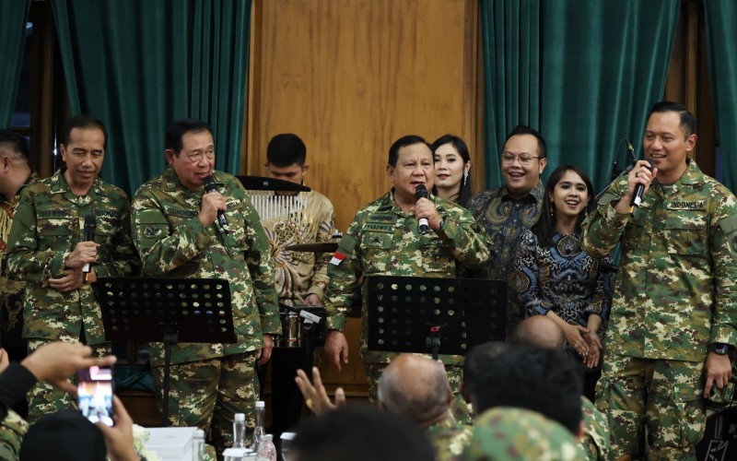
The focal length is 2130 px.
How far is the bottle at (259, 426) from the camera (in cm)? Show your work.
Edges: (261, 400), (257, 451)
True size ≈ 19.4 cm
Apparent size = √((261 - 257)² + (451 - 400)²) = 51 px
Depth = focal length · true size / apparent size = 2130 · 19.4 / 51 = 810.2 cm
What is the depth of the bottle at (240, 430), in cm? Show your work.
Edges: (239, 413), (238, 448)
True size ≈ 14.0 cm
Apparent size = √((239 - 238)² + (448 - 413)²) = 35 px
Depth = focal length · true size / apparent size = 2130 · 14.0 / 35 = 852.0 cm
